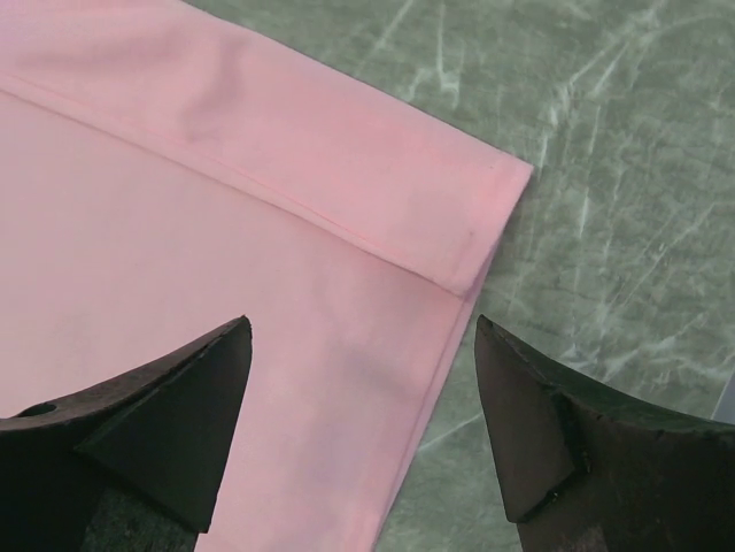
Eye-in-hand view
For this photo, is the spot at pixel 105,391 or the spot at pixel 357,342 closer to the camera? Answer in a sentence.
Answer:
I'd say the spot at pixel 105,391.
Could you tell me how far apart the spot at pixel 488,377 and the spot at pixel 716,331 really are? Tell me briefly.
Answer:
Around 18.8 cm.
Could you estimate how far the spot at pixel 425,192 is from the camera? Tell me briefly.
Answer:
Around 22.5 cm.
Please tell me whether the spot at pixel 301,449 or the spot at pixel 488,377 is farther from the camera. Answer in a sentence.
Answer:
The spot at pixel 301,449 is the farther one.
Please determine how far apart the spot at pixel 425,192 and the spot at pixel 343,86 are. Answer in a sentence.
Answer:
It's about 7.0 cm.
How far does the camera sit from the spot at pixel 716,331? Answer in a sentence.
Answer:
I'd estimate 24.1 cm.
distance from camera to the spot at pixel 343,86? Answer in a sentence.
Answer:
Its depth is about 23.2 cm.
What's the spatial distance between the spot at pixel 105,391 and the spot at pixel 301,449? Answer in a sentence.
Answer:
That's roughly 15.8 cm.
